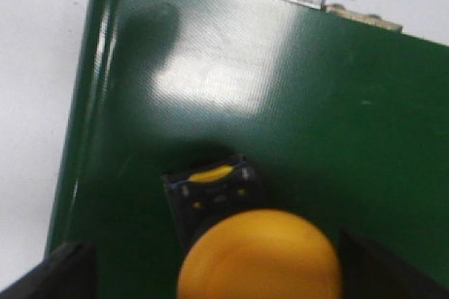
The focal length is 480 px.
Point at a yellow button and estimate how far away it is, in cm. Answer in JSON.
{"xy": [259, 284], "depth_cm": 12.3}
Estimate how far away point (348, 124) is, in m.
0.185
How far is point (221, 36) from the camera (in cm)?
16.9
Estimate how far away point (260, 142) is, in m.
0.180
